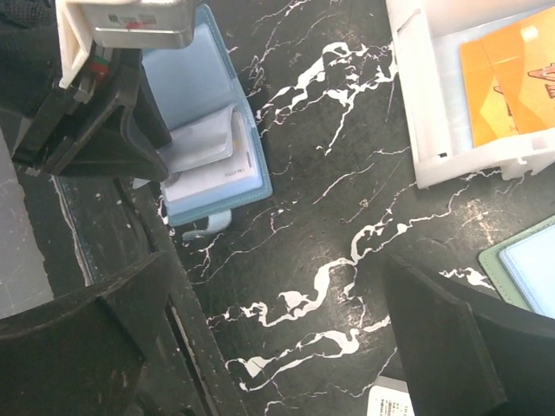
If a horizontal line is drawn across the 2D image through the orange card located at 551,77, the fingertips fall below it.
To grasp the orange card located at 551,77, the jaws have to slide right.
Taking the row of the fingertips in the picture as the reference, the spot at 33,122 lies above it.
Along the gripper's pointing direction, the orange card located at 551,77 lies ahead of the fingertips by 5.2 inches.
